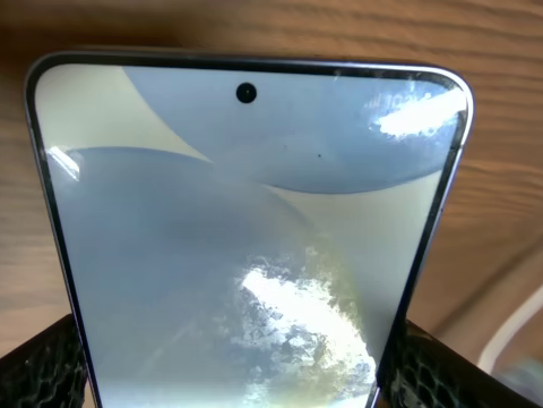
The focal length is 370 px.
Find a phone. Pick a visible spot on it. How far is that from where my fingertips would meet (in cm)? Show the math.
Where the fingertips would meet: at (239, 335), depth ~ 9.5 cm
Phone: at (248, 173), depth ~ 6.5 cm
Forward = object depth - fingertip depth = 6.5 - 9.5 = -3.0 cm
Right of the fingertips ~ 0.2 cm
Down from the fingertips ~ -3.9 cm
Total distance = sqrt(forward**2 + right**2 + down**2) = sqrt((-3.0)**2 + 0.2**2 + (-3.9)**2) = 4.9 cm
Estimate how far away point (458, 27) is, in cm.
16.6
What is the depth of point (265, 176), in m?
0.065
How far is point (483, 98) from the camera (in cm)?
20.2
